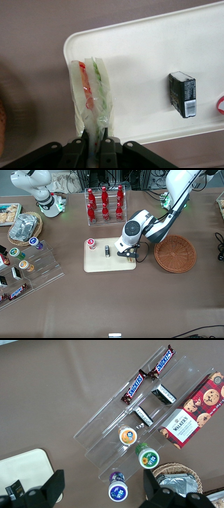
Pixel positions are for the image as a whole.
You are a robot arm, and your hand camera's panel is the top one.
the point at <194, 8>-the sandwich near <91, 94> closer to camera:
the sandwich near <91, 94>
the point at <47, 62>-the point at <102, 153> closer to camera:
the point at <102, 153>
the point at <80, 71>-the point at <47, 38> closer to camera:
the point at <80, 71>
the point at <182, 84> depth:
23.1 cm
the point at <91, 62> depth value:
20.3 cm
the sandwich near <91, 94> distance from the point at <194, 8>:
23.4 cm
